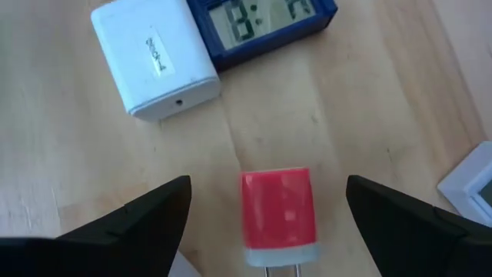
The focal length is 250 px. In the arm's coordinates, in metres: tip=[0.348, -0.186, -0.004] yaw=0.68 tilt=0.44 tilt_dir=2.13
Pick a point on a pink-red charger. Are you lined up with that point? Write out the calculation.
Pink-red charger: at (278, 213)
Going straight down, the gripper lands at: (271, 184)
Offset right in the image ≈ -0.001 m
Offset up in the image ≈ -0.008 m
Image right, in the arm's axes = (cos(yaw), sin(yaw)) = (cos(0.68), sin(0.68)) = (0.778, 0.629)
Image up, in the arm's axes = (-sin(yaw), cos(yaw)) = (-0.629, 0.778)
Move = offset right × image right + offset up × image up = -0.001 × (0.778, 0.629) + (-0.008) × (-0.629, 0.778) = (0.004, -0.007) m
Goal = tip + move = (0.348, -0.186) + (0.004, -0.007) = (0.352, -0.193) m
Length of the move = √(0.004² + (-0.007)²) = 0.008 m
Lined up (within 0.02 m)? 0.008 < 0.02, so yes
